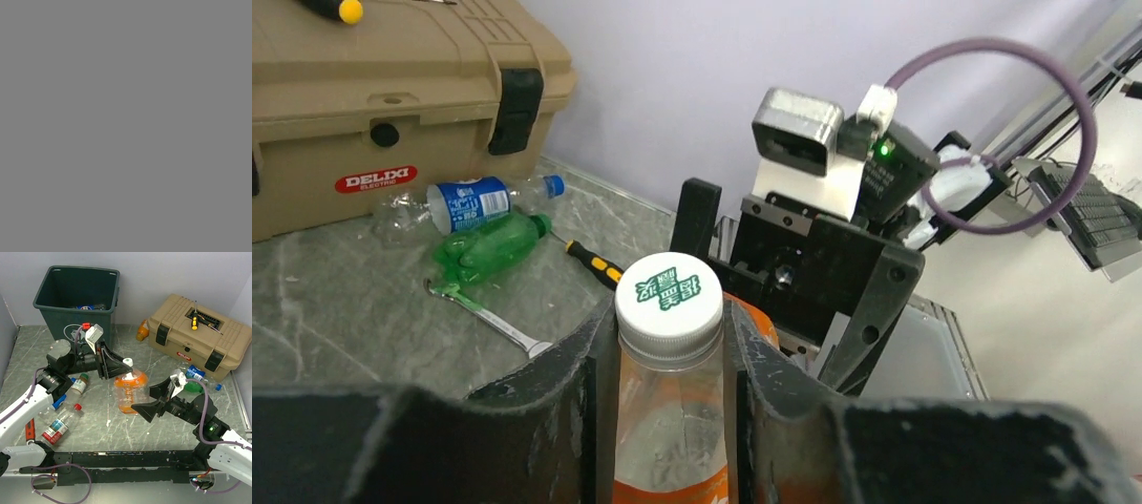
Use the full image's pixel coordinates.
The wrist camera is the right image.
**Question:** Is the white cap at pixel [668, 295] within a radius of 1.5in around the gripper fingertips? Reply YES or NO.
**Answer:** YES

